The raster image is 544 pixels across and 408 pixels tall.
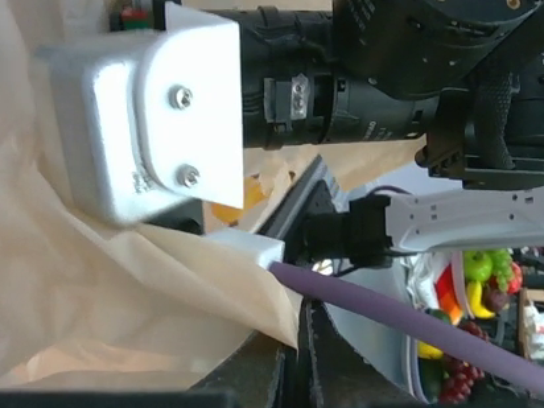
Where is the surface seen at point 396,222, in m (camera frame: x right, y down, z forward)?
(0.144, 0.021, 0.588)

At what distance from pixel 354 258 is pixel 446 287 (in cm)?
55.9

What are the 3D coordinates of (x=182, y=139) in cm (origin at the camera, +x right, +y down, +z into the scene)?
(-2.1, -1.6, 12.8)

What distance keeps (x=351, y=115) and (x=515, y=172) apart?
7.7cm

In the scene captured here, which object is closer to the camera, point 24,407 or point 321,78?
point 24,407

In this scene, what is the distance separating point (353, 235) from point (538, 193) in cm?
23.4

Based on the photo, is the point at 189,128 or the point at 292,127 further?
the point at 292,127

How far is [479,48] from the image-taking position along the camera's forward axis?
0.161m

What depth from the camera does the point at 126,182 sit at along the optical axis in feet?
0.410

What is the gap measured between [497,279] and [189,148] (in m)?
1.078

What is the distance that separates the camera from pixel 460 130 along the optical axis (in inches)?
8.71

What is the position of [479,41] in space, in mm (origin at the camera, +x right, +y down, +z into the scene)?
(63, -49, 155)

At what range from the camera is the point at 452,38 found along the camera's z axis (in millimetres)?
154

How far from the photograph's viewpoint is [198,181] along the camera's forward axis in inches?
5.19

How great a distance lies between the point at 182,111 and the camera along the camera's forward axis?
0.126 m

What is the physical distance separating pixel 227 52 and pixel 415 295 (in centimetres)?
104.5

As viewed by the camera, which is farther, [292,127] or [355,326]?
[355,326]

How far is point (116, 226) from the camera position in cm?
12.9

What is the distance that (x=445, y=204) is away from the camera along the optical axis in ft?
1.779

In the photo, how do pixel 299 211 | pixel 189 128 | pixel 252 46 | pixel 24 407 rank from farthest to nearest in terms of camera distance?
pixel 299 211 > pixel 252 46 > pixel 189 128 > pixel 24 407

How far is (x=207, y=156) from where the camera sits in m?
0.134

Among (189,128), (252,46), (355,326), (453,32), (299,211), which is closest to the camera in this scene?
(189,128)
